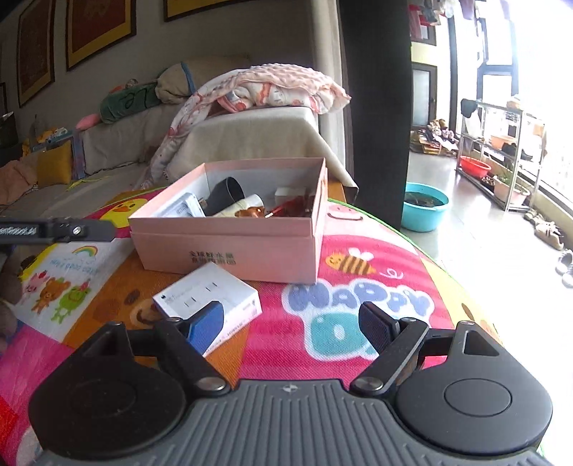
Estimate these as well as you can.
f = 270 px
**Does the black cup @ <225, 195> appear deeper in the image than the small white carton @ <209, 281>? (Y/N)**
Y

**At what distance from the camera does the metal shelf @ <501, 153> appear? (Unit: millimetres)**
around 1451 millimetres

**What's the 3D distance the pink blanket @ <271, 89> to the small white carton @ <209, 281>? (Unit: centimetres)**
around 45.5 centimetres

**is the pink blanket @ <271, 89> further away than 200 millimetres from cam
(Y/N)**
Y

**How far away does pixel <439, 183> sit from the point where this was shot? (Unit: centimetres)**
around 193.2 centimetres

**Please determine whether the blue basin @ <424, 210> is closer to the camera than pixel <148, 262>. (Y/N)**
N

